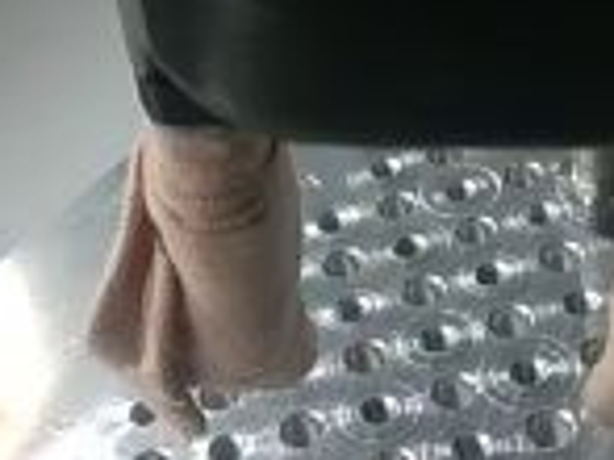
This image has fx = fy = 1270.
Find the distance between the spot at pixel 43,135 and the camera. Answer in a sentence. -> The spot at pixel 43,135 sits about 62.3 inches away.
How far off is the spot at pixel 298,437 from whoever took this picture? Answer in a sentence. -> I'd say 9.1 inches.
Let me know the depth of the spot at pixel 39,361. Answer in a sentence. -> I'd estimate 10.2 inches.
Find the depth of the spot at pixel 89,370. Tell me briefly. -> 10.0 inches or so.
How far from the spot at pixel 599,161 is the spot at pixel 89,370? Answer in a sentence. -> I get 4.3 inches.
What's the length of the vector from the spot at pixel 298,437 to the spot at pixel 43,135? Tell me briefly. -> Best guess: 55.1 inches.
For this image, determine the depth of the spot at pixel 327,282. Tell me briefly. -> About 10.2 inches.
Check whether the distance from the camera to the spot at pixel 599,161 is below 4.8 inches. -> nope
